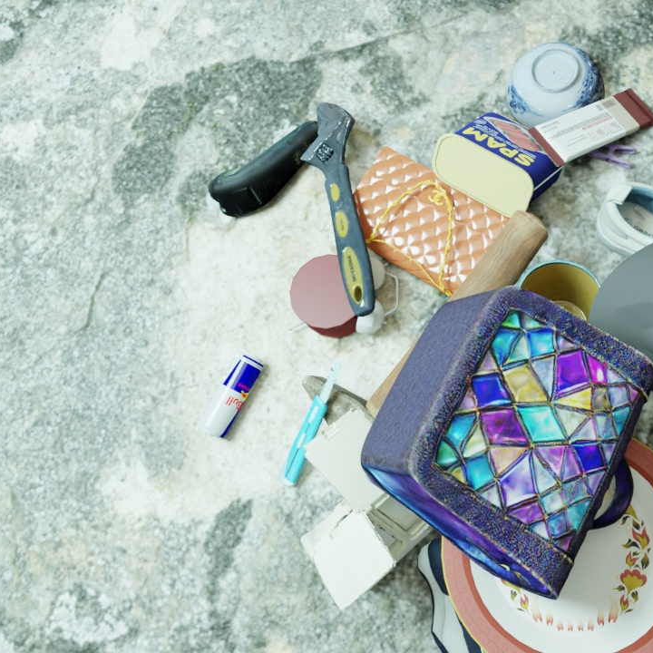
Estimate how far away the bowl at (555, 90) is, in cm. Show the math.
Edge pixels: (507, 102), (596, 65)
Real size across the view ≈ 10.8 cm
Size in the image = √((596 − 507)² + (102 − 65)²) = 96 px
Focal length ≈ 830 px
Distance from the camera = focal length × real size / size in the image = 830 × 10.8 / 96 = 93.4 cm
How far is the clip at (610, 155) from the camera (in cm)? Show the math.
Edge pixels: (588, 153), (632, 167)
Real size across the view ≈ 5.0 cm
Size in the image = √((632 − 588)² + (167 − 153)²) = 46 px
Distance from the camera = focal length × real size / size in the image = 830 × 5.0 / 46 = 90.2 cm
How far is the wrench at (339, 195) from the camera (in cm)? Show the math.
Edge pixels: (330, 104), (357, 316)
Real size across the view ≈ 23.1 cm
Size in the image = √((357 − 330)² + (316 − 104)²) = 214 px
Distance from the camera = focal length × real size / size in the image = 830 × 23.1 / 214 = 89.6 cm
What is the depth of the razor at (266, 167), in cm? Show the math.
Edge pixels: (208, 193), (317, 127)
Real size across the view ≈ 14.6 cm
Size in the image = √((317 − 208)² + (193 − 127)²) = 127 px
Distance from the camera = focal length × real size / size in the image = 830 × 14.6 / 127 = 95.4 cm
